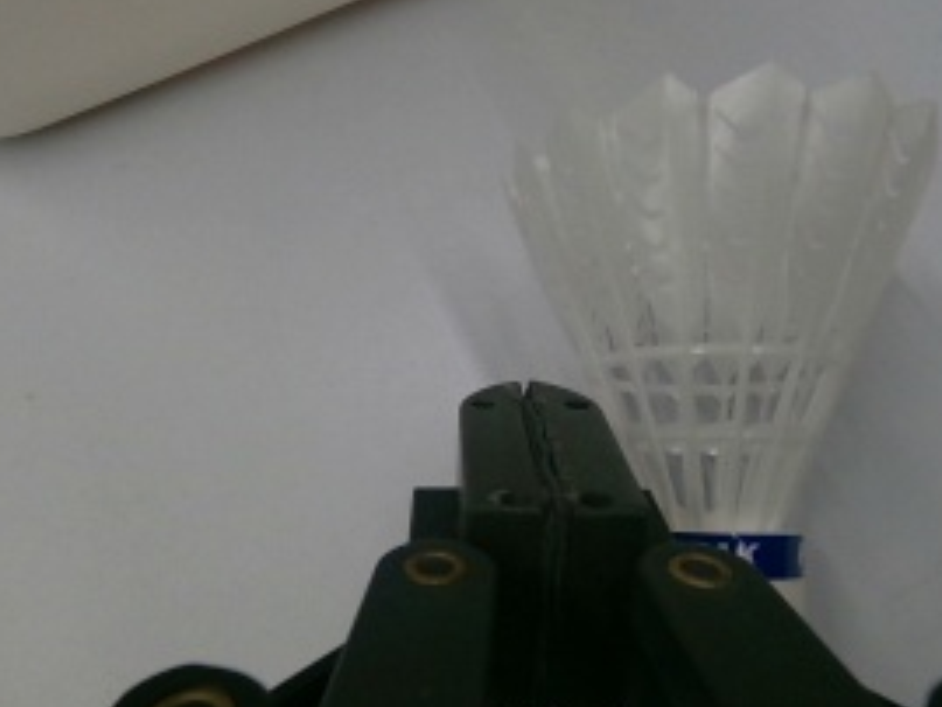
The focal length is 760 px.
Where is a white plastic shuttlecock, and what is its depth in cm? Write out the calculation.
Position in the image: (712, 211)
Edges: (529, 248), (851, 345)
Span in pixels = sqrt((851 - 529)**2 + (345 - 248)**2) = 336 px
Real span ~ 4.6 cm
Depth = focal length * real span / span in pixels = 760 * 4.6 / 336 = 10.4 cm
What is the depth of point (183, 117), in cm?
18.3
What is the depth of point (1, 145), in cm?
18.7
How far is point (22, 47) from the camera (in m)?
0.156
